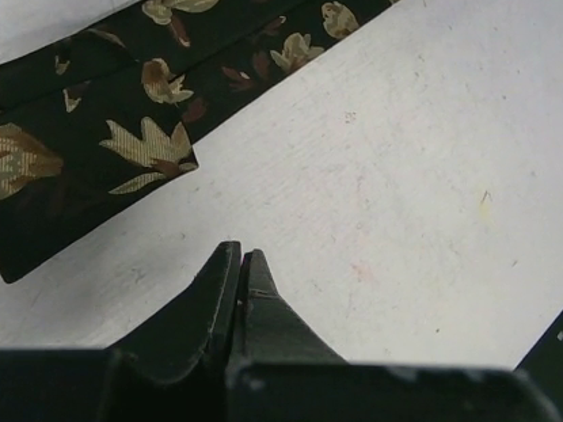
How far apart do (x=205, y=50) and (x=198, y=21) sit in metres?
0.012

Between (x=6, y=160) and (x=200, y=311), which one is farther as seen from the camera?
(x=6, y=160)

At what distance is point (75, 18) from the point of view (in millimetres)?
196

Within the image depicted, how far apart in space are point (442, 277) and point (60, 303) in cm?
20.1

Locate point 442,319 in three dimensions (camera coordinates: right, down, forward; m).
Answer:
(0.090, 0.060, 0.302)

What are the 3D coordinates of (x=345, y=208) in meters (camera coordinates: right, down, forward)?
(0.031, -0.001, 0.265)

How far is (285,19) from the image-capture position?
0.775 feet

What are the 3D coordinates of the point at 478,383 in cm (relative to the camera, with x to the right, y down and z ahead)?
(1.2, 1.0, 3.3)

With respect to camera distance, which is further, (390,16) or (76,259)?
(390,16)

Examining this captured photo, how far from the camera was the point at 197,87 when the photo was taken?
216 mm

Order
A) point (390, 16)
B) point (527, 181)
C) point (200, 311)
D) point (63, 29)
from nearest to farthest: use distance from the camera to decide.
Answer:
point (200, 311)
point (63, 29)
point (390, 16)
point (527, 181)

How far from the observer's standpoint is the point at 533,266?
0.343 meters

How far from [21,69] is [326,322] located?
175mm

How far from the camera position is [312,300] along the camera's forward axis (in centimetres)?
25.7

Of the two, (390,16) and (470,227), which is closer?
(390,16)

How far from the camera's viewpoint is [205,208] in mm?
227

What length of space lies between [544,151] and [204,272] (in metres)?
0.298

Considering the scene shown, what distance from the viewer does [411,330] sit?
0.954 feet

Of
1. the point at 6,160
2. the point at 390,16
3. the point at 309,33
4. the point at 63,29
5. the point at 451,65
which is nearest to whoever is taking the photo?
the point at 6,160

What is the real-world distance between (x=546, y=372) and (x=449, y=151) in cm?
16.6

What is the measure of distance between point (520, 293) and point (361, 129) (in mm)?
157

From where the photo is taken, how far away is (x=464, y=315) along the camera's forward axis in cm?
31.1

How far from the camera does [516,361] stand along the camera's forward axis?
33.7cm
